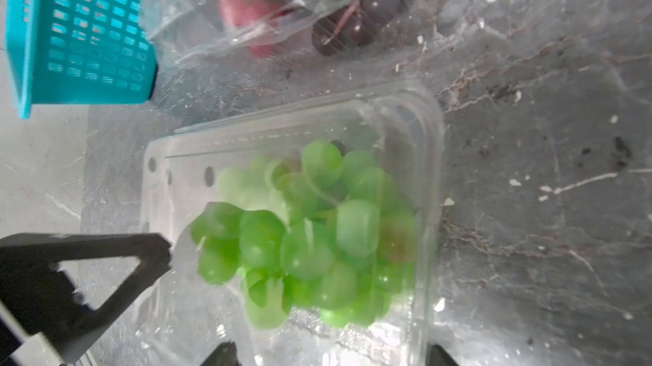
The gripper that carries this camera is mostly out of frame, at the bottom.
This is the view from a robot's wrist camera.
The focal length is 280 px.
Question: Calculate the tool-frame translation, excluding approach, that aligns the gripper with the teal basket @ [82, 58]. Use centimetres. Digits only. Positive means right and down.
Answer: [-23.6, -7.9]

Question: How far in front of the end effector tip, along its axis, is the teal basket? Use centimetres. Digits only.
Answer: 22.4

